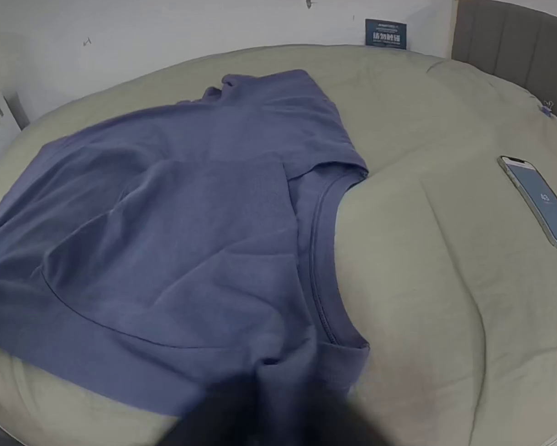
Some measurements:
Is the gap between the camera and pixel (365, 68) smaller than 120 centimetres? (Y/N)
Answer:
Y
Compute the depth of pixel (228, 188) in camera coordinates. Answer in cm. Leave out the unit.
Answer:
21.8
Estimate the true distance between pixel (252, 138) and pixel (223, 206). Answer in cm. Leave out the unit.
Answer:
11.0
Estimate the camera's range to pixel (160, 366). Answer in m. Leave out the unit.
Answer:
0.127
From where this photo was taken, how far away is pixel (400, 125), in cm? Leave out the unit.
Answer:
29.6
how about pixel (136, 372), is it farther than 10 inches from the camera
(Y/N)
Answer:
N
